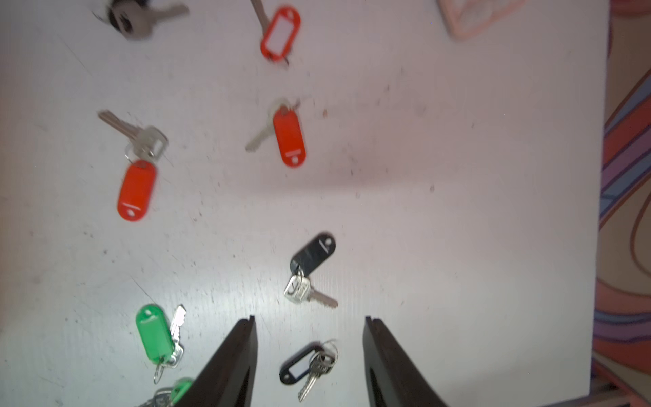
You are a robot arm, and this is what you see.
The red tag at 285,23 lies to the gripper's left.
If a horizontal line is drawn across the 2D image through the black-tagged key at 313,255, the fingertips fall below it.
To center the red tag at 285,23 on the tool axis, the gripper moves 2.7 cm left and 13.0 cm up.
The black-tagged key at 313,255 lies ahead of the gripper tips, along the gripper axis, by 11.1 cm.
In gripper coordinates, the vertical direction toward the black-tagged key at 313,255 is down.
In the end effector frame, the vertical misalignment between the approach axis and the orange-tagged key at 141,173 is 2.4 cm up.
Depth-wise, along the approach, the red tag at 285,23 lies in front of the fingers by 18.0 cm.
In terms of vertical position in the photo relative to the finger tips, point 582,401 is further down.
